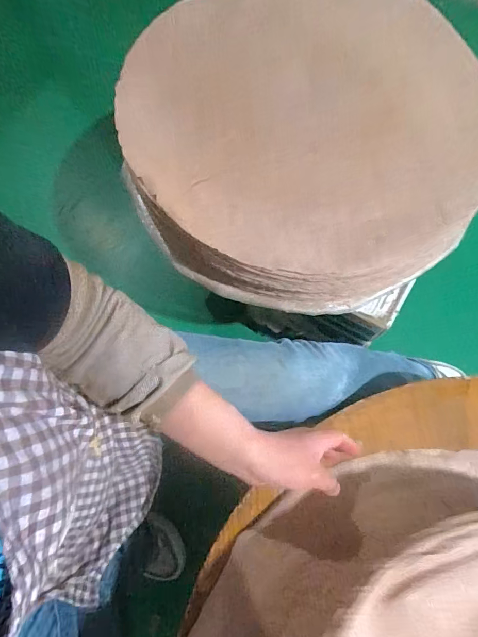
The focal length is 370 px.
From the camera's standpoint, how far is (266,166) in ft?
1.754

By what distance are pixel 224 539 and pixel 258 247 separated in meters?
0.359

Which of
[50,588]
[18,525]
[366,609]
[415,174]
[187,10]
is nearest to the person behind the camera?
[18,525]

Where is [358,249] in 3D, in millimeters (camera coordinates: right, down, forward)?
(152, -87, 482)

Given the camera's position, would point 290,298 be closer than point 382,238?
No

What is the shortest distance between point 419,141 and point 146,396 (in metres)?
0.511

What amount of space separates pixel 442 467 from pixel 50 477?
424 mm

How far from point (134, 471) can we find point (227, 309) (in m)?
0.458

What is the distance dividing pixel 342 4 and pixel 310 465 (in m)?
0.777

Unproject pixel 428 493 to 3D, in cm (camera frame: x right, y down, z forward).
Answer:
(22.1, 20.5, 42.7)

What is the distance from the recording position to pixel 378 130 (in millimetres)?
555

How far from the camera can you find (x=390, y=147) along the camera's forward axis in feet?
1.776

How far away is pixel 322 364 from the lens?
1.496ft

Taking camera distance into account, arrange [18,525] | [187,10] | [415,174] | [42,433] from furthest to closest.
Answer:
[187,10], [415,174], [42,433], [18,525]

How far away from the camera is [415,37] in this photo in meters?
0.614

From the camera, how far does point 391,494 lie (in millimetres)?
430

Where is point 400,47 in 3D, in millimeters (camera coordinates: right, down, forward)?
(255, -426, 615)

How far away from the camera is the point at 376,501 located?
0.428 meters

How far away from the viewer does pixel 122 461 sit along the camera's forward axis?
1.577 feet

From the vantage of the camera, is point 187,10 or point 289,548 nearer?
point 289,548

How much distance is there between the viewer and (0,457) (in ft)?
0.684

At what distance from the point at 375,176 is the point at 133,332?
0.393m
